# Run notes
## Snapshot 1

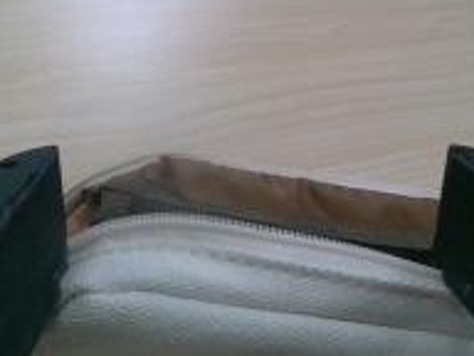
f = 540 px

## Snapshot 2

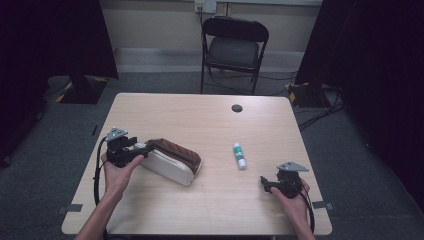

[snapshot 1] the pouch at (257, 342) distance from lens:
9.1 centimeters
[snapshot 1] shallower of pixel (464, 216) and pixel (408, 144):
pixel (464, 216)
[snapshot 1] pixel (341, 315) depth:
9.3 centimeters
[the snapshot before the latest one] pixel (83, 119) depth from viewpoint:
25.1 centimeters
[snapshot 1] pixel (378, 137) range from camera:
30.2 centimeters
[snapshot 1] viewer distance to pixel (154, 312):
8.8 centimeters
